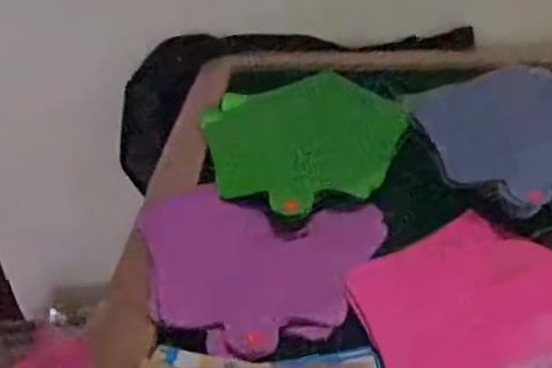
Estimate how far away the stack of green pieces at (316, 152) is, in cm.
81.6
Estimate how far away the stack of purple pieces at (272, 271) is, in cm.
67.0
